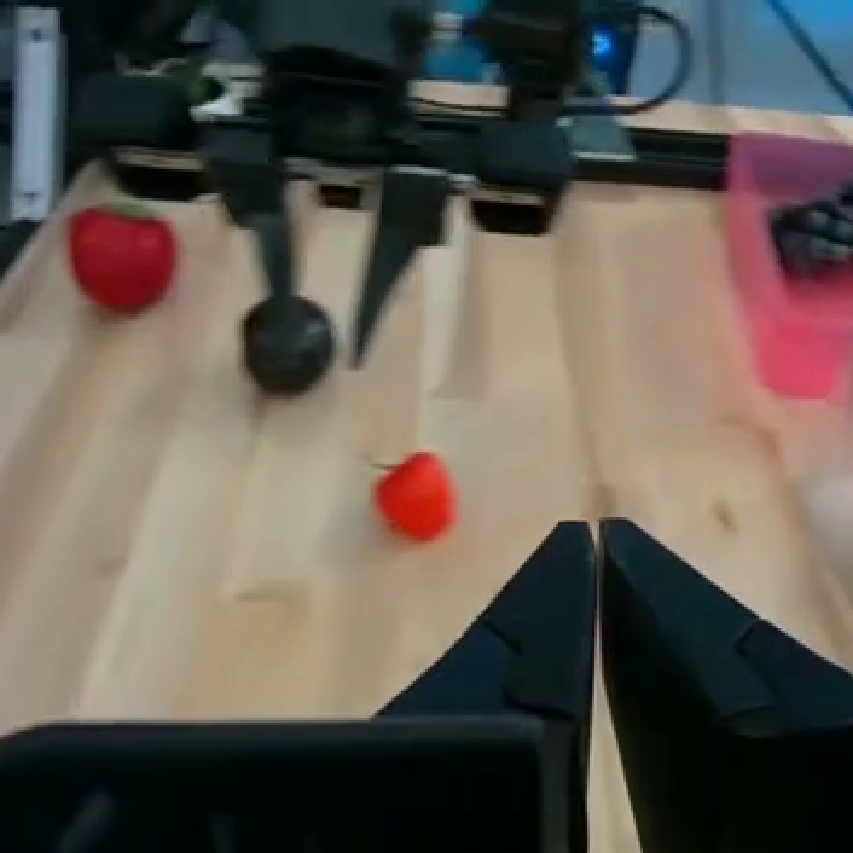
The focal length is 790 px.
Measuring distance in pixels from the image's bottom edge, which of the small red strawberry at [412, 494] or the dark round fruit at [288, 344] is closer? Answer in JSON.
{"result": "the small red strawberry"}
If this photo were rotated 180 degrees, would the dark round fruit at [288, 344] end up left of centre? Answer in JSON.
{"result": "no"}
